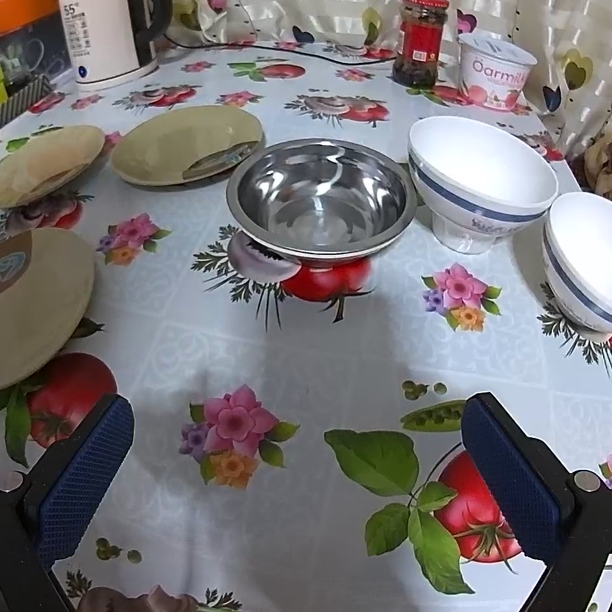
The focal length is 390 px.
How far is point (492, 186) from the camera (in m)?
0.27
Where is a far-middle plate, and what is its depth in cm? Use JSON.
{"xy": [190, 143], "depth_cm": 36.6}
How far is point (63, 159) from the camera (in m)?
0.36
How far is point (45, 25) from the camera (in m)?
0.52
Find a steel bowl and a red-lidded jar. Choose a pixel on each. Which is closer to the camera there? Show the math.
Steel bowl: at (318, 201), depth ~ 30.3 cm
Red-lidded jar: at (424, 13), depth ~ 39.3 cm
Depths: 30.3 < 39.3
Answer: steel bowl
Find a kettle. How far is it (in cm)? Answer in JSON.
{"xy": [111, 28], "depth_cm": 44.6}
